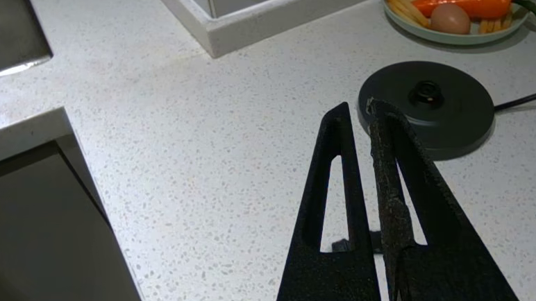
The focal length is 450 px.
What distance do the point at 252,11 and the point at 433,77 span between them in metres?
0.24

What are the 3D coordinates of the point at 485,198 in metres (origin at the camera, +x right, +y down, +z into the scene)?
(0.194, 0.043, 0.379)

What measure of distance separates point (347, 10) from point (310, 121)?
0.23 m

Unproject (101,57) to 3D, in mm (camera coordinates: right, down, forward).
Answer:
(-206, -118, 587)

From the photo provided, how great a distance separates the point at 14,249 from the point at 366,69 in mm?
517

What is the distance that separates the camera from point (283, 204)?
403mm

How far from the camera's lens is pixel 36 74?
0.58 meters

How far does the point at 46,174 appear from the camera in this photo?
1.950 ft

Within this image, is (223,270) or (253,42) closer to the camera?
(223,270)

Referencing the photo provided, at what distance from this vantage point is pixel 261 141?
45.7 centimetres

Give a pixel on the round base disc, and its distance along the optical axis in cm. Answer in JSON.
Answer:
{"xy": [432, 106], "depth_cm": 43.6}

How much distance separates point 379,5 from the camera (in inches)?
24.06

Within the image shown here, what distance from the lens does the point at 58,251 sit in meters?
0.69

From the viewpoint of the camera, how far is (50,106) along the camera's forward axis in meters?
0.53

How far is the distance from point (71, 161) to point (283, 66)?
294 mm

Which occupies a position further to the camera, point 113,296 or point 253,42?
point 113,296

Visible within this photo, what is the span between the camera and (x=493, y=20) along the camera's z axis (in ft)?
1.74

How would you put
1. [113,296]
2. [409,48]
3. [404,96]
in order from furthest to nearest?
[113,296], [409,48], [404,96]
